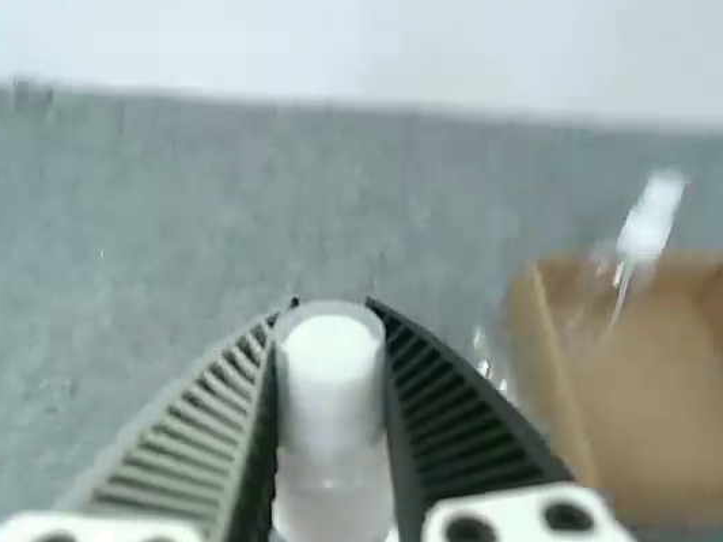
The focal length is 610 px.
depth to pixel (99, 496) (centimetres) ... 8.5
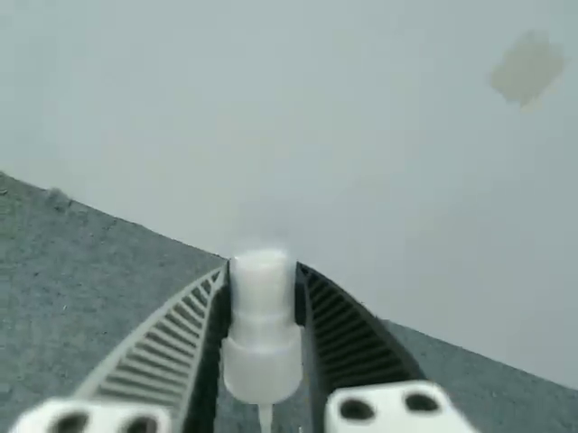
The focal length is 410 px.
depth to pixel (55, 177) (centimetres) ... 53.8
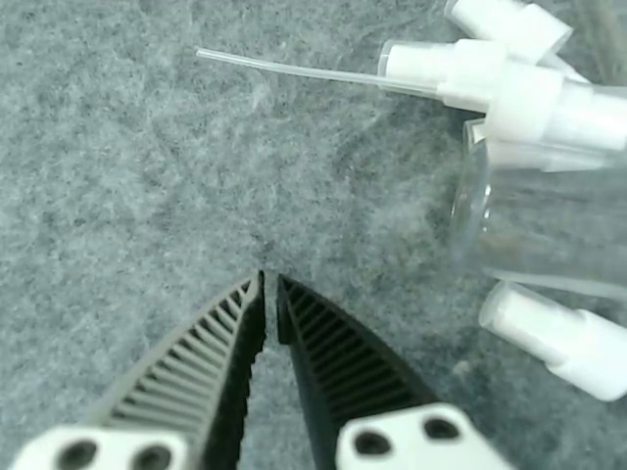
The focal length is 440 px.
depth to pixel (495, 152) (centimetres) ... 13.0
